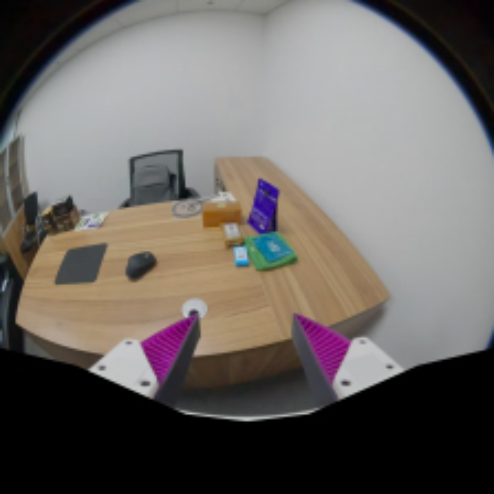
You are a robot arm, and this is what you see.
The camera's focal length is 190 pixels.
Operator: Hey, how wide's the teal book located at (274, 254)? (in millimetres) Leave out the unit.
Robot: 142
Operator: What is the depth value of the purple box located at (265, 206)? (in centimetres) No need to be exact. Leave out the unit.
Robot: 70
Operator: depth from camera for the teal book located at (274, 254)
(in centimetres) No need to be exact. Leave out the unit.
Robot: 63
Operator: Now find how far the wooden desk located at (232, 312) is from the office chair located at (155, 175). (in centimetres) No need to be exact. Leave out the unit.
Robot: 110
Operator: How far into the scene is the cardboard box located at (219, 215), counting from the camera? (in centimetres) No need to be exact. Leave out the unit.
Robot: 74
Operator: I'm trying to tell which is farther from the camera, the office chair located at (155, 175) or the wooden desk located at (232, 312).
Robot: office chair
